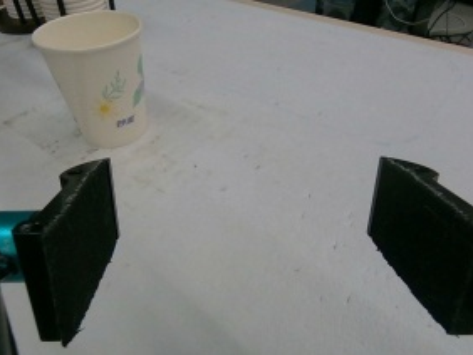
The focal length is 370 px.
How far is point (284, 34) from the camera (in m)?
0.426
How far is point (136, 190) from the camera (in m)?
0.246
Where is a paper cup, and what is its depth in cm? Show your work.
Location: (111, 119)
Endpoints: (57, 82), (142, 76)
Span in the image = sqrt((142 - 57)^2 + (82 - 76)^2) = 85 px
Actual span ≈ 5.8 cm
Depth = focal length * actual span / span in the image = 370 * 5.8 / 85 = 25.2 cm
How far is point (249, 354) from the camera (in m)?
0.165
